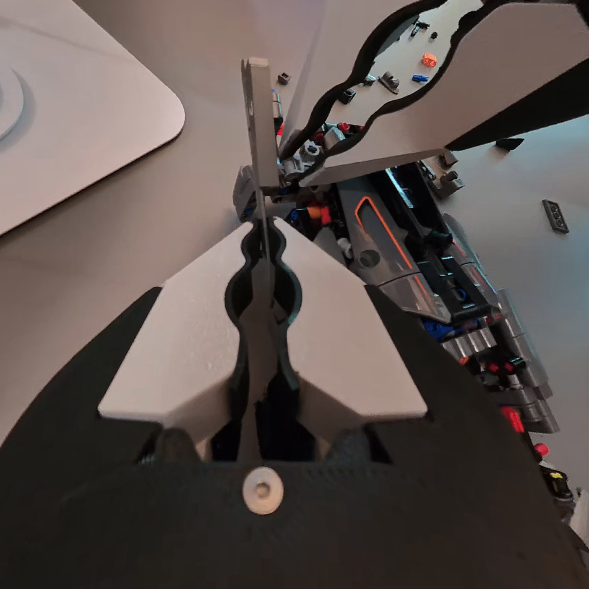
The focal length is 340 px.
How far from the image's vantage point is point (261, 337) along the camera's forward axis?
7.01 inches

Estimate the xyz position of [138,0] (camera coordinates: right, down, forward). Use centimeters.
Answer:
(-11.9, -22.4, 22.3)

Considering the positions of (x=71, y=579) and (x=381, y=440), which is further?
(x=381, y=440)

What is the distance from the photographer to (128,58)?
19.8cm

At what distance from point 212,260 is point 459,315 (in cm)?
10.1

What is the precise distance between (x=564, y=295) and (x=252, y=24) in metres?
0.339

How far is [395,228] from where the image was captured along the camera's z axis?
0.498 feet

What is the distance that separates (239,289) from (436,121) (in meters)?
0.084

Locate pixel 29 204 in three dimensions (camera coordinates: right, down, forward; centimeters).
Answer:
(-12.9, -4.4, 14.9)

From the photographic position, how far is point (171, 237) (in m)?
0.176

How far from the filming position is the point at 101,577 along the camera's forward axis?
0.144ft

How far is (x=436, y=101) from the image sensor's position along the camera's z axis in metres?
0.105

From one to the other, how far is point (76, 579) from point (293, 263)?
0.079 meters

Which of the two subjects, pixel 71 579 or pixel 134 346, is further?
pixel 134 346

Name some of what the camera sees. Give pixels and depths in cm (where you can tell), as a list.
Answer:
- dark grey plate [555,215]: 32.0 cm
- thin grey Lego panel [259,115]: 12.4 cm
- assembly [307,154]

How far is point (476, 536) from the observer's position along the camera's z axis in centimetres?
5.1

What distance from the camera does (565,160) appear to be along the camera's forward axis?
37.5cm
